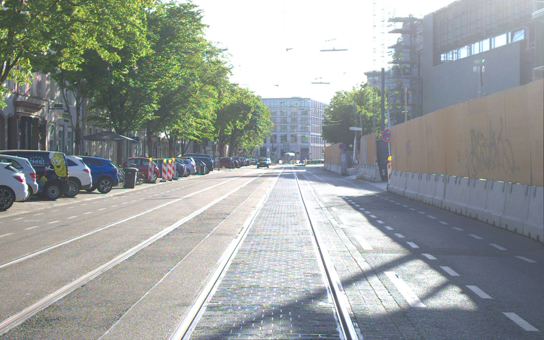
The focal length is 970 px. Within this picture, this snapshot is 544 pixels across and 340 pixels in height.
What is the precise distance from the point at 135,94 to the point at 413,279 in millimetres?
46798

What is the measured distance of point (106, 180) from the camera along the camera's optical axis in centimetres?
4377

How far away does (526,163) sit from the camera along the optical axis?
20.4 metres

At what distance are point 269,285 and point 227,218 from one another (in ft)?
40.1

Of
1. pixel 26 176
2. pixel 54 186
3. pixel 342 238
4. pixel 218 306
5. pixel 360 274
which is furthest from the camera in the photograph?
pixel 54 186

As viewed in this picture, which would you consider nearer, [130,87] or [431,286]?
[431,286]

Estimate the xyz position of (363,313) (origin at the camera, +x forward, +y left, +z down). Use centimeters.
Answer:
(953, -92, 143)

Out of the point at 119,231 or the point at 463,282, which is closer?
the point at 463,282

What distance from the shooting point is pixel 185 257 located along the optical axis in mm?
14750

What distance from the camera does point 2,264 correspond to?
13727 mm

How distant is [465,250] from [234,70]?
2143 inches

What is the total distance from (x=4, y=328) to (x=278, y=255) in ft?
22.4

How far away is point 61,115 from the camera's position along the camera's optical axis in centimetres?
5922

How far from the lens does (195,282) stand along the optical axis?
456 inches

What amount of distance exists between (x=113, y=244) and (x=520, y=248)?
7.05 metres

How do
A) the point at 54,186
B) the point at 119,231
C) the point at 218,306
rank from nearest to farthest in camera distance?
1. the point at 218,306
2. the point at 119,231
3. the point at 54,186

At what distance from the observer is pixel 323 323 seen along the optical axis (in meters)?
8.94

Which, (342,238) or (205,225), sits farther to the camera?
(205,225)

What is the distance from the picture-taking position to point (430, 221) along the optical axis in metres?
23.3

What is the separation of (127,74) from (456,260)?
34249mm

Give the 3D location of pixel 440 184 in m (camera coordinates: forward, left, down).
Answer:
(32.29, -5.66, 0.58)

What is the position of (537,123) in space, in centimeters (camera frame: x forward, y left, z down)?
(1935, -532, -86)

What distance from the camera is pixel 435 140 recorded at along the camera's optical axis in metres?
33.5
